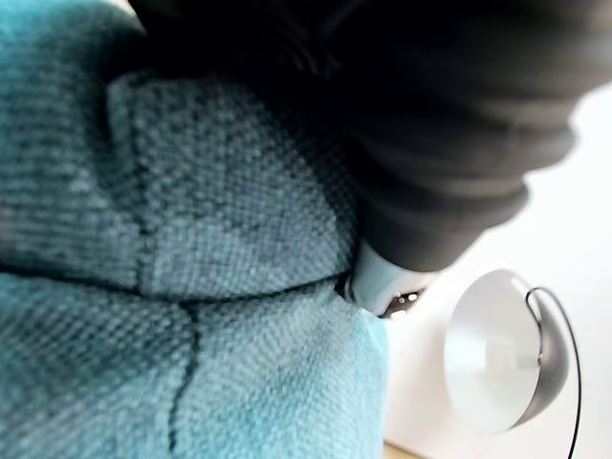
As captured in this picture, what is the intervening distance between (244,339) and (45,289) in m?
0.041

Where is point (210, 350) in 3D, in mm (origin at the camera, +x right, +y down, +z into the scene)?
(-23, 25, 63)

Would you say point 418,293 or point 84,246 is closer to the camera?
point 84,246

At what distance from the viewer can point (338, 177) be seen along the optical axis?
6.7 cm

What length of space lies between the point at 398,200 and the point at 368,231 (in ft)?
0.037

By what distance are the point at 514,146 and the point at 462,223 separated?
17 millimetres

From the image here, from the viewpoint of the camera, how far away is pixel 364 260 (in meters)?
0.073

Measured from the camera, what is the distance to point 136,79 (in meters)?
0.055

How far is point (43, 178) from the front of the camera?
0.054 metres

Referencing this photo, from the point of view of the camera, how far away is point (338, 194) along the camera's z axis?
2.67 inches

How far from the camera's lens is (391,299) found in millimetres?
80

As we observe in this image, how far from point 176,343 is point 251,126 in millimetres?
49

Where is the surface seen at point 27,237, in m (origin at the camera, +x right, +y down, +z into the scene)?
(-0.056, 0.000, 0.056)

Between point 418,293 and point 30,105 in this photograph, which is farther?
point 418,293

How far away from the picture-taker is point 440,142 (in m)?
0.052

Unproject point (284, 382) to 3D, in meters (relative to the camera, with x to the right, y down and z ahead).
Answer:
(-0.008, 0.037, 0.073)

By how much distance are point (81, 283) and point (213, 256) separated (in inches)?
1.10

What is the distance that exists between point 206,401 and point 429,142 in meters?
0.070

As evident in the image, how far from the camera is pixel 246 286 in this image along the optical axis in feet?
0.219

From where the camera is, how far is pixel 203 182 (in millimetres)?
61

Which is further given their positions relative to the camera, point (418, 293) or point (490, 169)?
point (418, 293)
